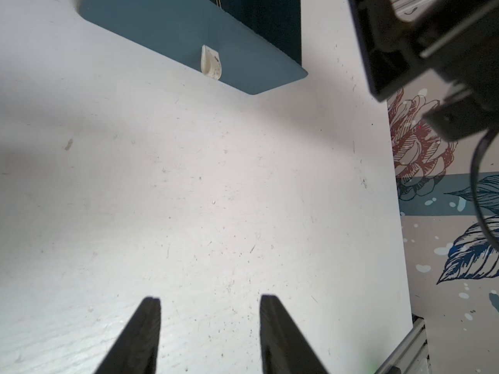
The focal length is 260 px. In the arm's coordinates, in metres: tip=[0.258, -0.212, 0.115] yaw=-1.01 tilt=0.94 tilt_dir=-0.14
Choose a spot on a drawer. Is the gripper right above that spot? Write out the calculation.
Drawer: at (137, 1)
Where the gripper would land: (107, 265)
Error right in the picture ≈ -0.009 m (as if seen from straight overhead; perspective puts the point's pixel right of the landing spot)
Error up in the picture ≈ 0.153 m
Picture right, in the arm's axes = (cos(yaw), sin(yaw)) = (cos(-1.01), sin(-1.01)) = (0.532, -0.847)
Picture up, in the arm's axes = (-sin(yaw), cos(yaw)) = (0.847, 0.532)
Move = error right × picture right + error up × picture up = -0.009 × (0.532, -0.847) + 0.153 × (0.847, 0.532) = (0.125, 0.089) m
Target = tip + move = (0.258, -0.212) + (0.125, 0.089) = (0.383, -0.123) m
Length of the move = √(0.125² + 0.089²) = 0.153 m
Lined up (within 0.02 m)? 0.153 ≥ 0.02, so no
